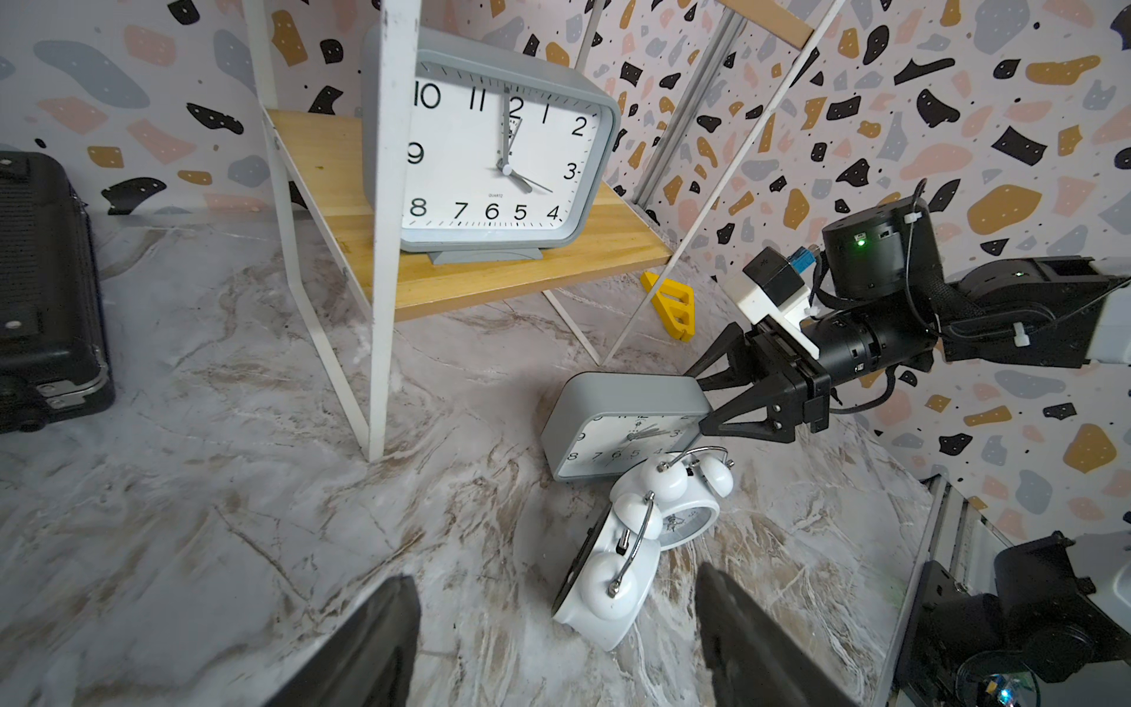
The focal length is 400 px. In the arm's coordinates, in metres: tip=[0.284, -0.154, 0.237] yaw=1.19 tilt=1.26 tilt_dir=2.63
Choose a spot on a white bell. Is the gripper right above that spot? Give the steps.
White bell: pixel (716, 472)
Spot straight below the gripper: (430, 705)
Gap right in the image ≈ 0.183 m
Gap up in the image ≈ 0.134 m
Image right, in the arm's axes = (cos(yaw), sin(yaw)) = (cos(1.19), sin(1.19)) = (0.372, 0.928)
Image up, in the arm's axes = (-sin(yaw), cos(yaw)) = (-0.928, 0.372)
Move = gap right × image right + gap up × image up = 0.183 × (0.372, 0.928) + 0.134 × (-0.928, 0.372) = (-0.056, 0.220) m
Target = tip + move = (0.284, -0.154) + (-0.056, 0.220) = (0.228, 0.066) m
Length of the move = √((-0.056)² + 0.220²) = 0.227 m
Lined up (within 0.02 m)? 0.227 ≥ 0.02, so no
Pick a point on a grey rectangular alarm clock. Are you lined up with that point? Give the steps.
Grey rectangular alarm clock: pixel (512, 134)
Spot straight below the gripper: (430, 705)
Gap right in the image ≈ -0.034 m (measured parallel to the ground, though from here the point appears right of the landing spot)
Gap up in the image ≈ 0.216 m
Image right, in the arm's axes = (cos(yaw), sin(yaw)) = (cos(1.19), sin(1.19)) = (0.372, 0.928)
Image up, in the arm's axes = (-sin(yaw), cos(yaw)) = (-0.928, 0.372)
Move = gap right × image right + gap up × image up = -0.034 × (0.372, 0.928) + 0.216 × (-0.928, 0.372) = (-0.213, 0.049) m
Target = tip + move = (0.284, -0.154) + (-0.213, 0.049) = (0.071, -0.105) m
Length of the move = √((-0.213)² + 0.049²) = 0.219 m
Lined up (within 0.02 m)? 0.219 ≥ 0.02, so no
